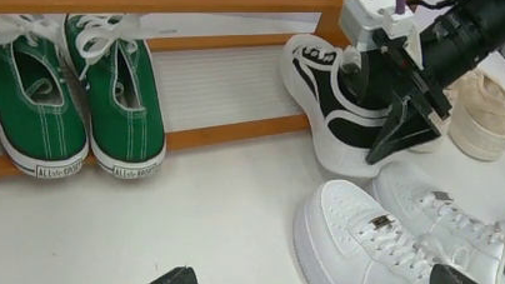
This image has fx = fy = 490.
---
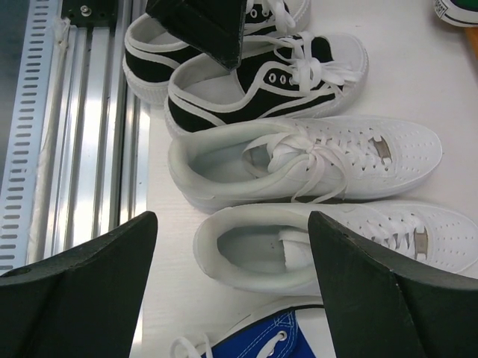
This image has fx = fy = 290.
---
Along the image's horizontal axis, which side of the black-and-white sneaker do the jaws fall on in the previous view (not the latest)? left
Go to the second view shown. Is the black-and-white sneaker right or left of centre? left
